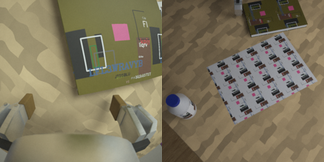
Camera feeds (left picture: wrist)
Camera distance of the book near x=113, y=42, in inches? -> Close to 3.4 in.
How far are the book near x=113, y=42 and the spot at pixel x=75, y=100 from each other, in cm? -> ~8.8 cm
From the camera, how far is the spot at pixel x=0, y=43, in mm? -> Roughly 88 mm.
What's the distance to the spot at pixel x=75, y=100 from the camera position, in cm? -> Approximately 12.5 cm.
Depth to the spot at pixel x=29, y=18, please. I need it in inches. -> I'd say 3.3 in.
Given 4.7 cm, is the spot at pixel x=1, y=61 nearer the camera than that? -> No
